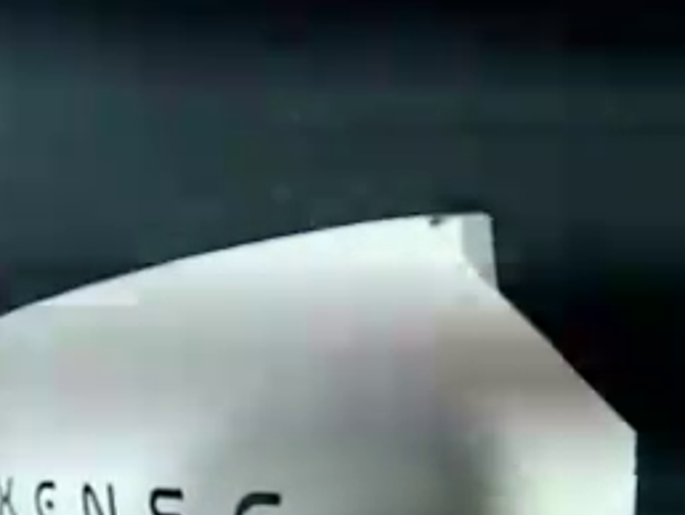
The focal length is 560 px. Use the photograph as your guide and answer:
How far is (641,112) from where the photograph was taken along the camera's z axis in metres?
0.118

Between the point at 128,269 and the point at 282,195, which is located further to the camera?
the point at 128,269

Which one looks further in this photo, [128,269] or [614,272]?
[128,269]

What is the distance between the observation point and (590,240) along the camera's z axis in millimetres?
126

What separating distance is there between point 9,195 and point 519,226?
0.695ft

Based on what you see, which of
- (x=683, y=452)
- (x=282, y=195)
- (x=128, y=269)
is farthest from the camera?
(x=128, y=269)

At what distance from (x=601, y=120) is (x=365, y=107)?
60mm

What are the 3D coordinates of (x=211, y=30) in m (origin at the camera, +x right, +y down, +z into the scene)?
(-0.043, -0.075, 0.166)

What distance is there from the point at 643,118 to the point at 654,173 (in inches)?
0.55

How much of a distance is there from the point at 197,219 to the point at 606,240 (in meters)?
0.119

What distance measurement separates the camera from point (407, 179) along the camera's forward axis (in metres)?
0.144

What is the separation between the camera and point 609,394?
127 millimetres

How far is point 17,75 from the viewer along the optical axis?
0.211 meters

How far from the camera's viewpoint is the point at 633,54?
4.61 inches

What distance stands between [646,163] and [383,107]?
6.7 cm

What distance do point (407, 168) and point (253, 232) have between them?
0.164ft

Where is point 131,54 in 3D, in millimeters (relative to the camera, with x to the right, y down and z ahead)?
(-75, -77, 181)

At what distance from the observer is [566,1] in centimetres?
12.2

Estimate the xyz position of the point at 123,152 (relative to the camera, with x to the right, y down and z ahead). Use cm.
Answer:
(-7.7, -4.1, 18.6)

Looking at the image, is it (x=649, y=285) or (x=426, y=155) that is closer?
(x=649, y=285)

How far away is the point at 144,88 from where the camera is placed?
179 mm

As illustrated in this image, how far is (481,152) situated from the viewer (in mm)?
136

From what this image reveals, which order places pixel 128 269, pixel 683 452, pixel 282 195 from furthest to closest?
pixel 128 269, pixel 282 195, pixel 683 452
